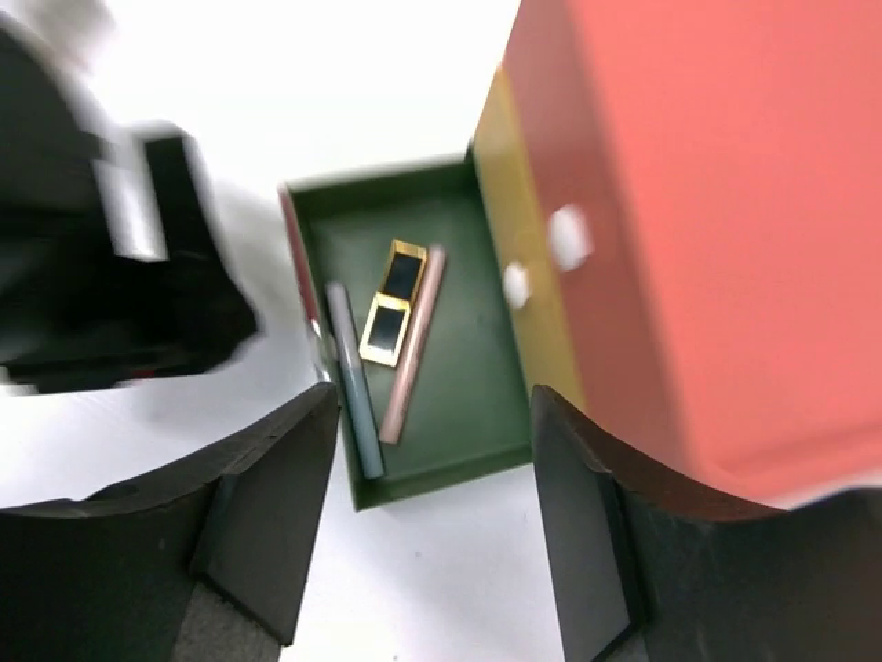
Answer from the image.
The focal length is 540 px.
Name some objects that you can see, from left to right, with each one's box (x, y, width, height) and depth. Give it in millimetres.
1. green tray: [288, 157, 243, 353]; 356 mm
2. gold rectangular case: [360, 240, 67, 127]; 348 mm
3. pink stick: [379, 245, 68, 199]; 344 mm
4. red box: [503, 0, 379, 501]; 161 mm

